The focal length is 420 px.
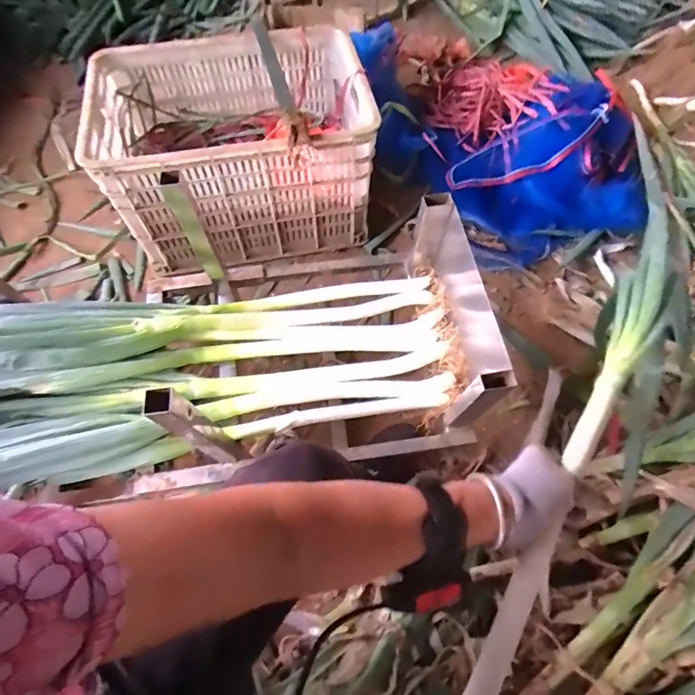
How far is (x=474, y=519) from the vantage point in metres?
0.34

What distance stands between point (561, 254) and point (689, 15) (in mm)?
834

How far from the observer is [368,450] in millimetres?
605

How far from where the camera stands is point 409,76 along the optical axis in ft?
4.11

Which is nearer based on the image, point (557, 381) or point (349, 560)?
point (349, 560)

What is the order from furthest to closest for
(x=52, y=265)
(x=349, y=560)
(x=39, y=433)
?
(x=52, y=265)
(x=39, y=433)
(x=349, y=560)

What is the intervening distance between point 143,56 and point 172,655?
37.87 inches

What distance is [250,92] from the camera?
920mm

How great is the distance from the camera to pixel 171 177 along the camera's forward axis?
0.50m

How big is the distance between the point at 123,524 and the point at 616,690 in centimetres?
66.5

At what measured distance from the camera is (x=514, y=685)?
0.57 metres

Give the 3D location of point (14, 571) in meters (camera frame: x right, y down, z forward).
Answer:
(-0.129, 0.087, 0.164)

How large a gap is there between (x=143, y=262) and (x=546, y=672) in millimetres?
1017

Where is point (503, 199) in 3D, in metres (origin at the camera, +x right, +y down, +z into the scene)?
(0.371, -0.352, 1.010)

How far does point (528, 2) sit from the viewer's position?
1311 millimetres

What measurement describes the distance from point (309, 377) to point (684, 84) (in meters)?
1.37

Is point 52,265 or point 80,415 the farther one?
point 52,265

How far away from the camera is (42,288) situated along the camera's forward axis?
930mm

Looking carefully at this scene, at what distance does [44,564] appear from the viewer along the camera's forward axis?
0.17 metres

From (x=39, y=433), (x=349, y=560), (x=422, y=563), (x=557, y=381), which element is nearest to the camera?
(x=349, y=560)

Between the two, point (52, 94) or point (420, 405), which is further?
point (52, 94)

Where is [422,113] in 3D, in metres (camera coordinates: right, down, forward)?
(0.202, -0.626, 1.137)

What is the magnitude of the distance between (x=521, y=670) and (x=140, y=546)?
0.60 meters
